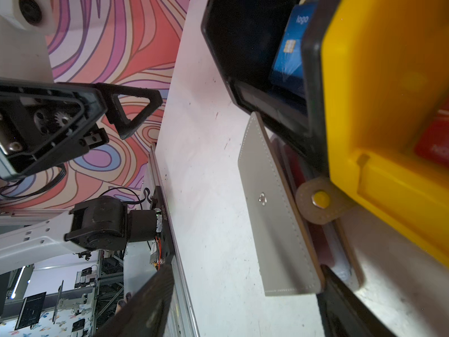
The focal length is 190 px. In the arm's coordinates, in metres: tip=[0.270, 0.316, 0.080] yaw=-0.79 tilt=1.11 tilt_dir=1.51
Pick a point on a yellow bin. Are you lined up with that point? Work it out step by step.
Yellow bin: at (399, 48)
Going straight down, the gripper lands at: (282, 266)
Error right in the image ≈ 0.075 m
Error up in the image ≈ 0.069 m
Image right, in the arm's axes = (cos(yaw), sin(yaw)) = (cos(-0.79), sin(-0.79)) = (0.704, -0.710)
Image up, in the arm's axes = (-sin(yaw), cos(yaw)) = (0.710, 0.704)
Move = error right · image right + error up · image up = 0.075 · (0.704, -0.710) + 0.069 · (0.710, 0.704) = (0.102, -0.005) m
Target = tip + move = (0.270, 0.316) + (0.102, -0.005) = (0.372, 0.311) m
Distance to move = √(0.102² + (-0.005)²) = 0.102 m
Lined up (within 0.02 m)? 0.102 ≥ 0.02, so no
